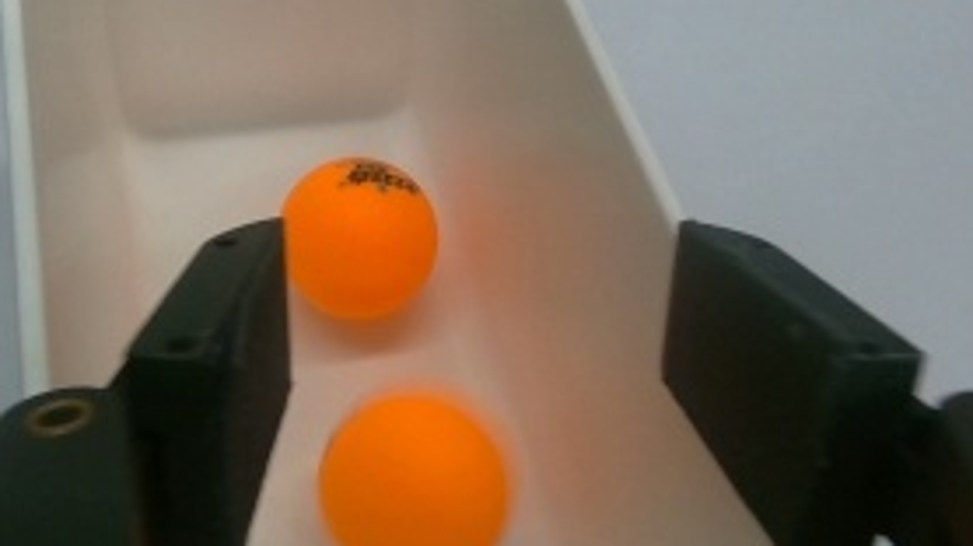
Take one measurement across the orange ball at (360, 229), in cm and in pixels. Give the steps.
Real size ~ 3.8 cm
Edge pixels: (360, 159), (360, 316)
Size in the image = 316 - 159 = 157 px
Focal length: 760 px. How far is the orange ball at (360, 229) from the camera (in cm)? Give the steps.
Depth = focal length * real size / size in the image = 760 * 3.8 / 157 = 18.4 cm
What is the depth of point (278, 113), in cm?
22.7
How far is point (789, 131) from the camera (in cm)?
26.1
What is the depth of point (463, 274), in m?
0.21
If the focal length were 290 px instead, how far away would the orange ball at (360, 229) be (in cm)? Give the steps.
Depth = focal length * real size / size in the image = 290 * 3.8 / 157 = 7.0 cm
